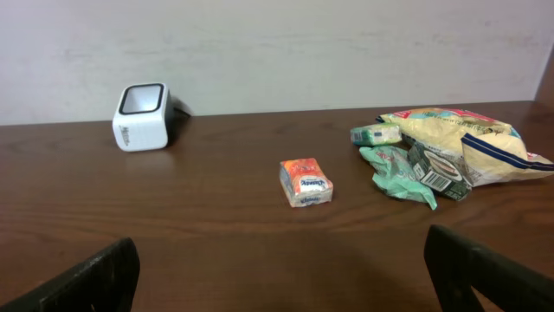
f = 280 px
Estimate the straight-line distance from the gripper tips to the small packet located at (376, 134). In centimeters, please. 38.2
Quick one: is the teal packet located at (395, 178) leftward of the tool tip? no
Along the approach axis only, how far from the fingertips to the teal packet located at (395, 178) (centimeters)? 24.5
